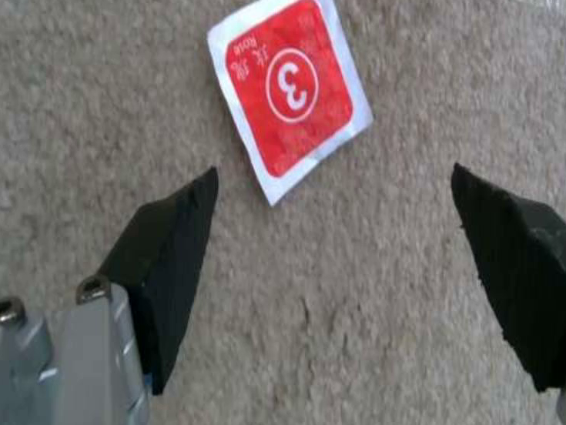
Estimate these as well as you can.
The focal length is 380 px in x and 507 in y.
viewer distance to the small red card near <288, 92> - 15.4 cm.
closer: the surface at <496, 139> or the surface at <349, 155> - The surface at <349, 155>.
distance from the surface at <349, 155> to the small red card near <288, 92> - 3.6 cm.
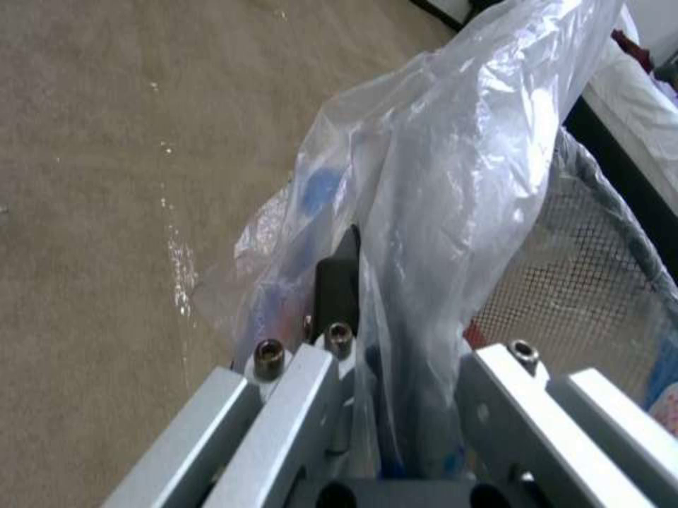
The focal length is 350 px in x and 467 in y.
viewer distance to the surface at <342, 31> - 137.3 cm.
closer: the surface at <558, 209> or the surface at <158, 239> - The surface at <558, 209>.
distance from the surface at <342, 31> to the carpet near <106, 176> - 106.2 cm.
